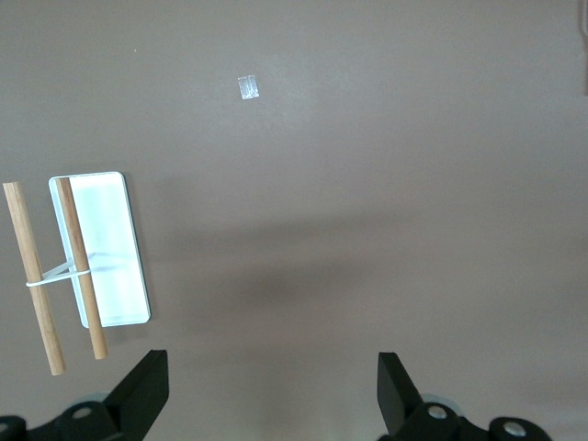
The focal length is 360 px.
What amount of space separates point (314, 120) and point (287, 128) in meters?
0.042

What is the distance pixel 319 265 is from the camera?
0.566 metres

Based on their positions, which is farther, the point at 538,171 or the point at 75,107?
the point at 538,171

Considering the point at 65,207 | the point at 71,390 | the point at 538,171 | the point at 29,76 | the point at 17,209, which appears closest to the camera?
the point at 17,209

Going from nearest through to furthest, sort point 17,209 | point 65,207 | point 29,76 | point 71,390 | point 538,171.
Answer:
point 17,209
point 65,207
point 29,76
point 538,171
point 71,390

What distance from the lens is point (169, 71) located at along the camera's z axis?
49.9 cm

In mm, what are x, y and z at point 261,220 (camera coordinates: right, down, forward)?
(-54, -5, 547)

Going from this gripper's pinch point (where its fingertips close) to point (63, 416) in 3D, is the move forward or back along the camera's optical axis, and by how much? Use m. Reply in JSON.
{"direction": "back", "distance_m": 0.061}

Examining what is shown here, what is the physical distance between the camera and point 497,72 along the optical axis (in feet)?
1.684

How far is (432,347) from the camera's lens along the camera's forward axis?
0.603m

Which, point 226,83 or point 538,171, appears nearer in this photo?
point 226,83

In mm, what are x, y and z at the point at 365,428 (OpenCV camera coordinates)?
(122, 365, 632)

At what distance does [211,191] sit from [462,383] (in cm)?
53.9

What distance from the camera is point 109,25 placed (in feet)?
1.587

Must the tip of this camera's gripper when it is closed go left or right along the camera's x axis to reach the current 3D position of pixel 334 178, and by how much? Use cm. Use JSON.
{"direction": "right", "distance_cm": 6.8}

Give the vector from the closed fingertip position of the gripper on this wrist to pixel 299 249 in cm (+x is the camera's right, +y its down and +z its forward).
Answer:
(1.4, -2.3, 39.5)

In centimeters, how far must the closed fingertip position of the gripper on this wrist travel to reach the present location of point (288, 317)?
42.8

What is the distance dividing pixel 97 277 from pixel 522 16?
735mm

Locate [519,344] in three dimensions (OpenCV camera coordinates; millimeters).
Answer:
(384, 208, 608)

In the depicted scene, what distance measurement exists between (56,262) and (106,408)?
54.0cm

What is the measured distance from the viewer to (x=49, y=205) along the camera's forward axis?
1.743 ft

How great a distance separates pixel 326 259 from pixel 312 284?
0.153 feet

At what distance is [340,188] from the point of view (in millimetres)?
541

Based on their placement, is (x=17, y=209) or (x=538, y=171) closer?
(x=17, y=209)

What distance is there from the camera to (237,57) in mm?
498

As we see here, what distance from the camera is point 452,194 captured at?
549mm

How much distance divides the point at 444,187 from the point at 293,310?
30.7 cm
